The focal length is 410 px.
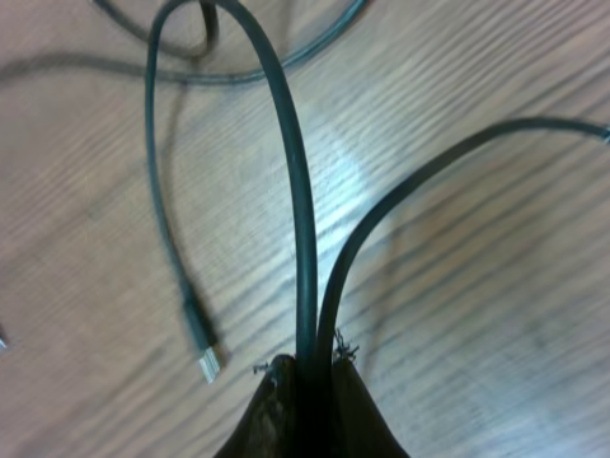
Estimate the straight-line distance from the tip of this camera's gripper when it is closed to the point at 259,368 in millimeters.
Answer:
126

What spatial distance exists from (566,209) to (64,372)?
276 millimetres

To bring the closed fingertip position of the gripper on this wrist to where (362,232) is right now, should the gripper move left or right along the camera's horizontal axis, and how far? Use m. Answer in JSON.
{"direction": "right", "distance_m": 0.023}

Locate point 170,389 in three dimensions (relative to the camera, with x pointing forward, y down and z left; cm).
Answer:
(22.6, 8.7, 7.2)

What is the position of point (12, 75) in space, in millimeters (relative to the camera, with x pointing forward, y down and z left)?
(233, -84, 161)

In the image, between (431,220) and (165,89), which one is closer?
(431,220)

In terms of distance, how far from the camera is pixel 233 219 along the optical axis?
8.27 inches

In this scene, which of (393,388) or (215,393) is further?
(215,393)

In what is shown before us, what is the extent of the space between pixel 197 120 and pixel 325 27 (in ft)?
0.254

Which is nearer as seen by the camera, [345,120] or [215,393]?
[345,120]

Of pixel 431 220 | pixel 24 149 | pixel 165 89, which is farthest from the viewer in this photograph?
pixel 24 149

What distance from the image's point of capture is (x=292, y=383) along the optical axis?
0.076 m

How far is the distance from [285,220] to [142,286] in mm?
87

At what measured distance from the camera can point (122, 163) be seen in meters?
0.222

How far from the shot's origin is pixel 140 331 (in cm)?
22.8

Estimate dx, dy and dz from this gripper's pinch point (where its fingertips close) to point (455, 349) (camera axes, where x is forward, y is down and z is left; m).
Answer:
(0.095, 0.022, -0.066)

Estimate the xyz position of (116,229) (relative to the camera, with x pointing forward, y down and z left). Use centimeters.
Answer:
(22.6, 0.0, 10.1)

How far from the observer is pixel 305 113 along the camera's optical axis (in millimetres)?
197

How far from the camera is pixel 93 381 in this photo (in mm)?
237

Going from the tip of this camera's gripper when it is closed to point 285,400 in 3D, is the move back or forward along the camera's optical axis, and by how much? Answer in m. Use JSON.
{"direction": "back", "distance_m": 0.025}

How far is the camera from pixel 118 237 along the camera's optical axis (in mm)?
226

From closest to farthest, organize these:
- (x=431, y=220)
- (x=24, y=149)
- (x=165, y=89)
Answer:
1. (x=431, y=220)
2. (x=165, y=89)
3. (x=24, y=149)

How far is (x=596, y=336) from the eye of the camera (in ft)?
0.576

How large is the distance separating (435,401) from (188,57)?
20.8 centimetres

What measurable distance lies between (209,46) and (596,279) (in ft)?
0.692

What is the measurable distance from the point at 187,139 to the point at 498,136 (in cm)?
15.0

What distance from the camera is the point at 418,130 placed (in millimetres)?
186
